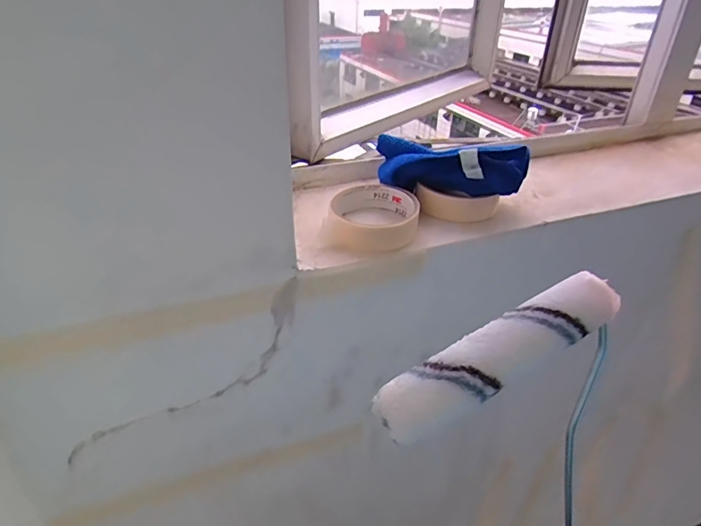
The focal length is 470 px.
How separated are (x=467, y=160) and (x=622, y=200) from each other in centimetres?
21.2

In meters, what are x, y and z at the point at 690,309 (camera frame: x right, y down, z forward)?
(0.499, 0.068, 0.694)

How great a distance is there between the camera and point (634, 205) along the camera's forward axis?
1.694 feet

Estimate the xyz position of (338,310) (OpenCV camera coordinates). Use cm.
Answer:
(-1.1, 4.2, 42.8)

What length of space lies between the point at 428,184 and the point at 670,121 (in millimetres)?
436

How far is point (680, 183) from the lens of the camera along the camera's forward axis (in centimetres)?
56.6

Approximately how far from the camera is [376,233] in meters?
0.416

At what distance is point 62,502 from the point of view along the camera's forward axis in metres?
0.415

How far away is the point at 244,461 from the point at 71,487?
156 mm

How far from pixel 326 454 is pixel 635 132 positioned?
59.5cm

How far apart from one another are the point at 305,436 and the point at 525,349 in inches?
12.27

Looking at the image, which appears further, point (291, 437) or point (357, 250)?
point (291, 437)

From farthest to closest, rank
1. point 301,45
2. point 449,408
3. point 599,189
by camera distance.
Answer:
1. point 599,189
2. point 301,45
3. point 449,408

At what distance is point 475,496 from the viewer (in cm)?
72.0

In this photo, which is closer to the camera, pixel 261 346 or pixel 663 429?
pixel 261 346

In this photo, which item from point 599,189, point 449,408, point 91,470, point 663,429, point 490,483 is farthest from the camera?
point 663,429

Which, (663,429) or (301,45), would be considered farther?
(663,429)

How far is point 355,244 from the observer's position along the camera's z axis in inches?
16.82

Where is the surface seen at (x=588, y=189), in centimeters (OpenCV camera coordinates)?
(27.0, -8.3, 53.7)

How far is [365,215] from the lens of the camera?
0.479 m

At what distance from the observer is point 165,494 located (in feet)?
1.559

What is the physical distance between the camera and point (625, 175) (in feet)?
1.870

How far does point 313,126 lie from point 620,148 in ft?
1.360
